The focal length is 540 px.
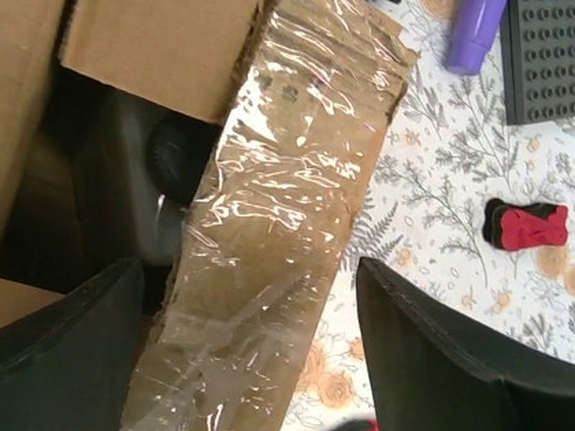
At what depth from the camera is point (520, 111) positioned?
45.5 cm

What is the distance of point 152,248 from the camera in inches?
6.51

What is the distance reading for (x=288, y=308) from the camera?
0.542 feet

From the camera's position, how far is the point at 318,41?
0.156 meters

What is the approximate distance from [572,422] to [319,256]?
11.7cm

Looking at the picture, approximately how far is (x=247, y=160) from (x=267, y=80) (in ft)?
0.077

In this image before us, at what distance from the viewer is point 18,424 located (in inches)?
2.83

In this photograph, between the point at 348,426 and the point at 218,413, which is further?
the point at 348,426

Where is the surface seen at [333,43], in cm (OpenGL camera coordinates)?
(1.3, 5.1, -15.8)

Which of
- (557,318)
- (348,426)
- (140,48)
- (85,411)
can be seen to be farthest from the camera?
(557,318)

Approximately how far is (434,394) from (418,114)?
0.372 m

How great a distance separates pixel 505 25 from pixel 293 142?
37.1 centimetres

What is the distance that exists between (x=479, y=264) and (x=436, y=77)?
0.545ft

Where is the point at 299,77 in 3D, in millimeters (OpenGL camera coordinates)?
(3, 40, -155)

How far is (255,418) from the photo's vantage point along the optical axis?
0.165 meters

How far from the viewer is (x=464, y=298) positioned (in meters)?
0.476

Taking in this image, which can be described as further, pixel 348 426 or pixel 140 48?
pixel 348 426

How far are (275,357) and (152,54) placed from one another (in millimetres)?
96

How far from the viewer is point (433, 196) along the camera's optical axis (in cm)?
45.0

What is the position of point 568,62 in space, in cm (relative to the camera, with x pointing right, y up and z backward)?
(23.8, 13.0, -46.4)

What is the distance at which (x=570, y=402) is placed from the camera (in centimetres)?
5.2

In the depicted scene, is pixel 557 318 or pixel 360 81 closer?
pixel 360 81

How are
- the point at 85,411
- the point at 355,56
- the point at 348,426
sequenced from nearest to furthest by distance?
1. the point at 85,411
2. the point at 355,56
3. the point at 348,426
